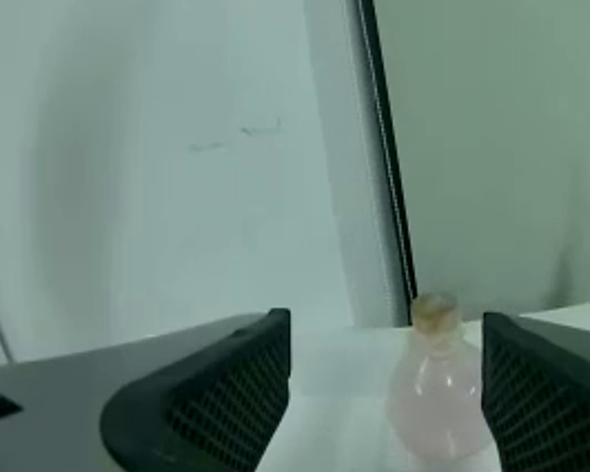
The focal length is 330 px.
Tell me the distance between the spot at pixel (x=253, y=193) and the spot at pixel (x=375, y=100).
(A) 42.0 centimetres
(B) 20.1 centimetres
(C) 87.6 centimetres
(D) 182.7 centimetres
B
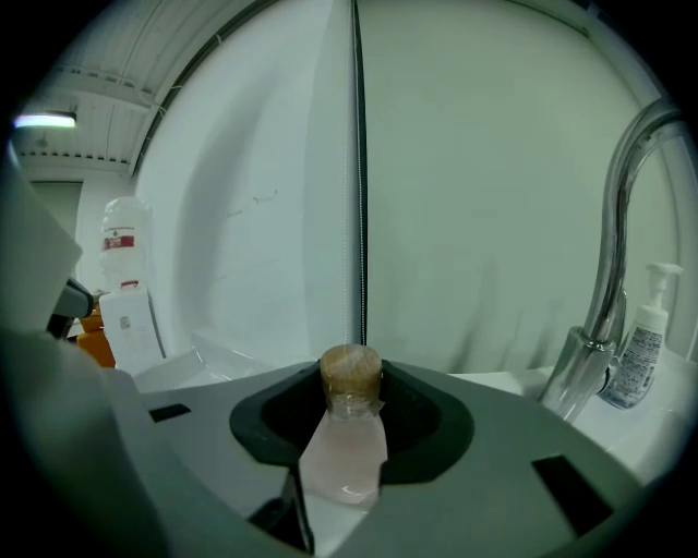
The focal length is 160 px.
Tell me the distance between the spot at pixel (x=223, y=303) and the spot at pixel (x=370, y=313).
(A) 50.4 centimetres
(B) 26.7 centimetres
B
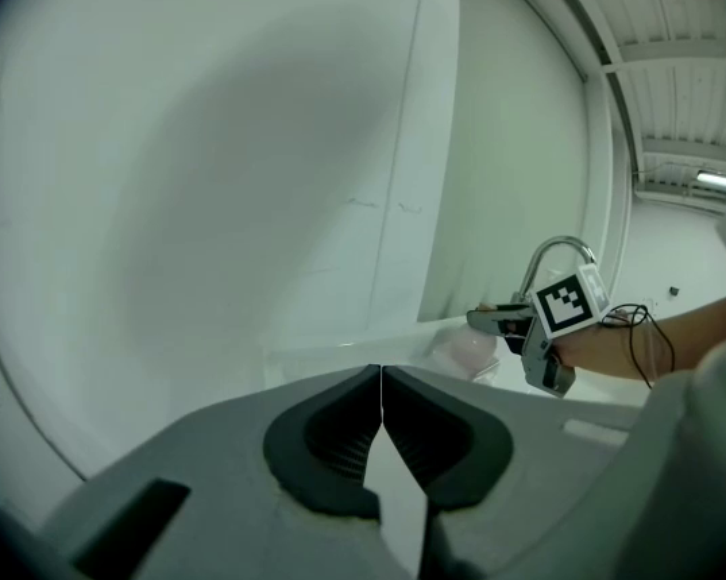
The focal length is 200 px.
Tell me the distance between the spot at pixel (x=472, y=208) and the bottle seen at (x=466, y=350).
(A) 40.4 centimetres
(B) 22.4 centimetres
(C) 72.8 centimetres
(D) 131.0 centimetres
A
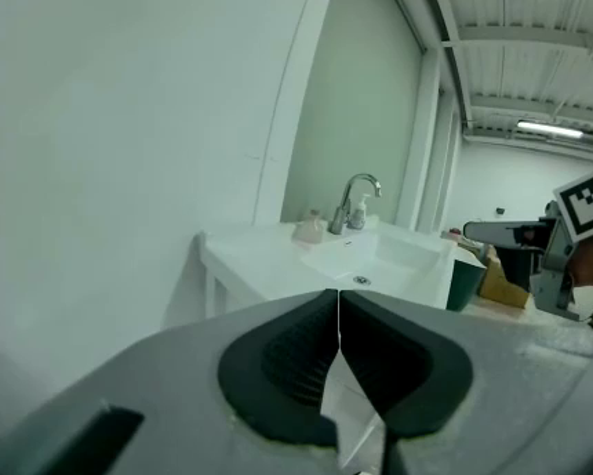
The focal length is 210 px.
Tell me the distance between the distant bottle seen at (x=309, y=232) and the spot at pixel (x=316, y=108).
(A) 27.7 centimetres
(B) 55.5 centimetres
B
